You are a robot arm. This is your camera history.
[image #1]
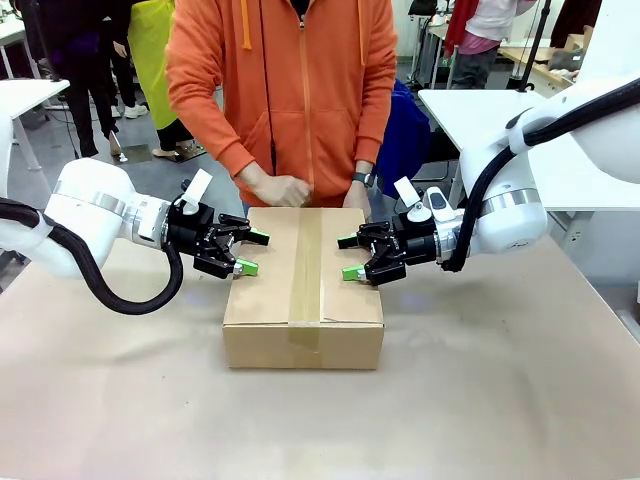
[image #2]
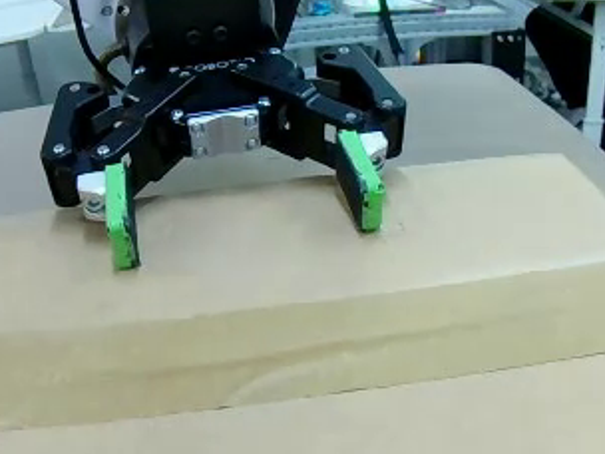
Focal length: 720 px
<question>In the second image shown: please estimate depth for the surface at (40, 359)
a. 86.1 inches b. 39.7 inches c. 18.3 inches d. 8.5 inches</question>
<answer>d</answer>
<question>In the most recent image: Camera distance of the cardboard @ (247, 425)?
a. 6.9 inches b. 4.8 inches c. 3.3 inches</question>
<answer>a</answer>
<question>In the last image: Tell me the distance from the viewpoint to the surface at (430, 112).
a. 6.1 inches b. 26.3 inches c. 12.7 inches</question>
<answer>b</answer>
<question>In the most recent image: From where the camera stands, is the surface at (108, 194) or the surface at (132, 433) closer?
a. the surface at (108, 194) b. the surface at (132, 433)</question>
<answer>b</answer>
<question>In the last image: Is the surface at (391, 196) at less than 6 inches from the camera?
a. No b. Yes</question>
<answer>a</answer>
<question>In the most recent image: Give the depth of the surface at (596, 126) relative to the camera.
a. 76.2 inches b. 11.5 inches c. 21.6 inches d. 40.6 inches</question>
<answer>a</answer>
